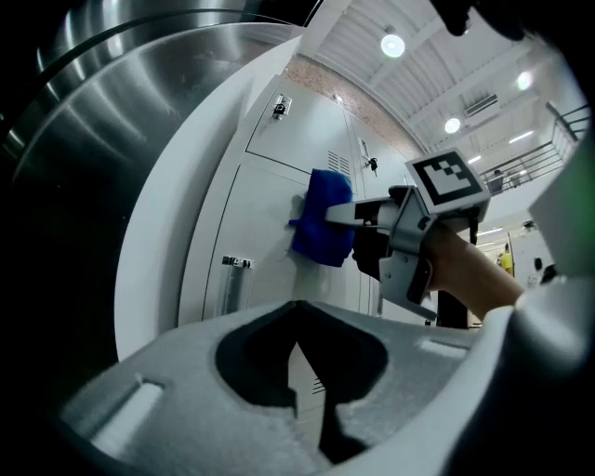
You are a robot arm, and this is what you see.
From where this photo was taken, how far away is the white end panel at (178, 243)?
[A] 69 millimetres [B] 315 millimetres [C] 32 millimetres [D] 147 millimetres
D
From where this photo was taken, how far away is the spot at (321, 297)?
[A] 45 millimetres [B] 20 millimetres [C] 98 millimetres [D] 214 millimetres
D
From where this photo was taken, how far away is the spot at (405, 138)?
[A] 2317 millimetres [B] 502 millimetres [C] 1391 millimetres [D] 836 millimetres
A
From where this photo was taken, how far away is the spot at (247, 292)?
[A] 49 millimetres [B] 315 millimetres [C] 92 millimetres [D] 170 millimetres
D
From where this photo was taken, how far away is the spot at (258, 213)?
[A] 201 millimetres [B] 421 millimetres
A
From where this photo was taken, how far away is the spot at (316, 137)?
[A] 595 millimetres [B] 304 millimetres
B
Find the depth of the spot at (202, 228).
[A] 162 millimetres [B] 88 millimetres
A
Along the viewing direction, how far away is the spot at (207, 244)?
[A] 43 millimetres [B] 84 millimetres [C] 161 millimetres
C
